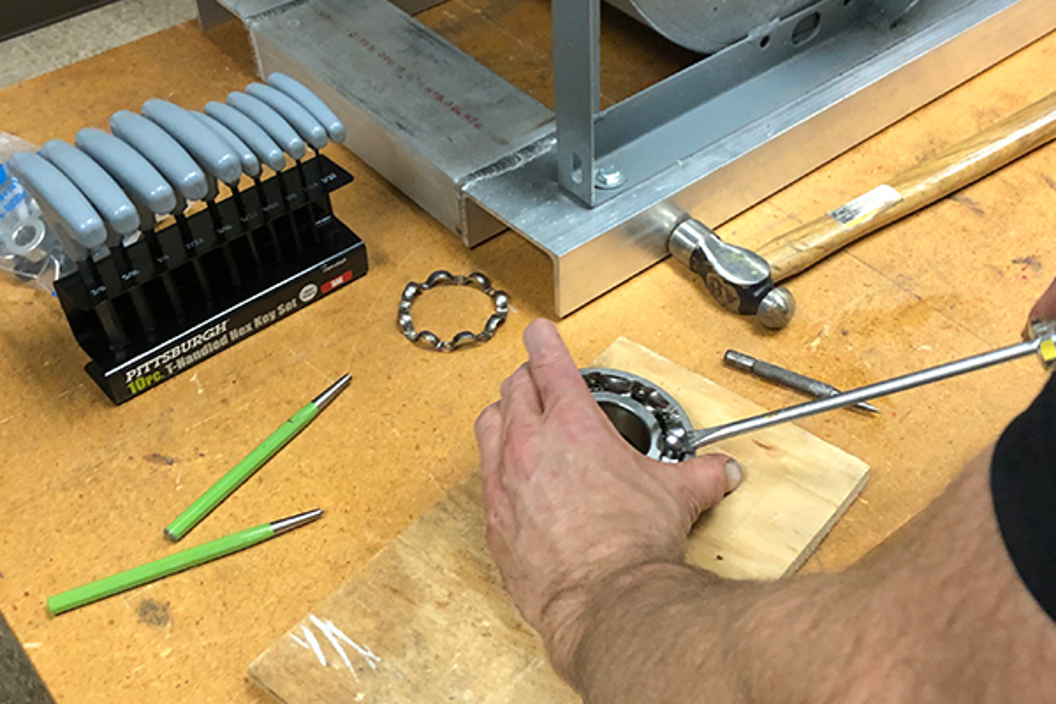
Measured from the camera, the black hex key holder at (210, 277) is 40 inches away.
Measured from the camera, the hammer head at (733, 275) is 39 inches away.
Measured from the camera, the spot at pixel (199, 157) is 36 inches away.
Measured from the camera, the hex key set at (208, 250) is 38 inches away.
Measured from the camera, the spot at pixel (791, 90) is 44 inches away.
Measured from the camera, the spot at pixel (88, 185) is 35 inches away.
